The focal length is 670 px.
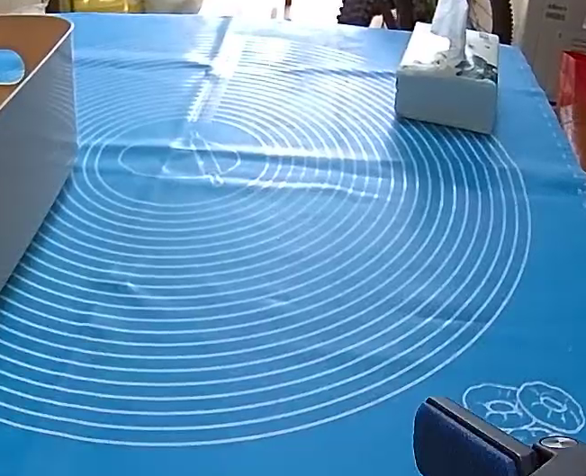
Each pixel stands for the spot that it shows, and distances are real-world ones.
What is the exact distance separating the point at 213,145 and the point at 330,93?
0.499ft

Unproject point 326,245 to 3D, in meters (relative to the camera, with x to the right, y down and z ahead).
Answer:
(0.022, 0.005, 0.451)

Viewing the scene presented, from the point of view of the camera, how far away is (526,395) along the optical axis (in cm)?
35.2

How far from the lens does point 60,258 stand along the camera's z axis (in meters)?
0.425

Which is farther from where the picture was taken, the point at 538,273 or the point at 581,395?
the point at 538,273

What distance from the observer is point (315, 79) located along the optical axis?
663 mm

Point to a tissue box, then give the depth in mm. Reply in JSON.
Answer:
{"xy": [447, 85], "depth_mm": 571}

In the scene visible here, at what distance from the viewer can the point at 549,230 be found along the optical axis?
47.9 centimetres

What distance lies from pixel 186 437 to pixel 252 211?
0.650ft

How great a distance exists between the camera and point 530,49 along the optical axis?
163.9 centimetres

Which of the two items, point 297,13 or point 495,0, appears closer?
point 495,0

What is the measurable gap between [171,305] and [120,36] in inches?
18.41

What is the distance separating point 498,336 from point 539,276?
0.071 meters

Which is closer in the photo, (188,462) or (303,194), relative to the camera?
(188,462)

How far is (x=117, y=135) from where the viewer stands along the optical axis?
56.0 cm

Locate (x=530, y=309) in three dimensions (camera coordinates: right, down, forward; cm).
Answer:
(15.1, 4.5, 40.8)

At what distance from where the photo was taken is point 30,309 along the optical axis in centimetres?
38.5

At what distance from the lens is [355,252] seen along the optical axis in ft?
1.460
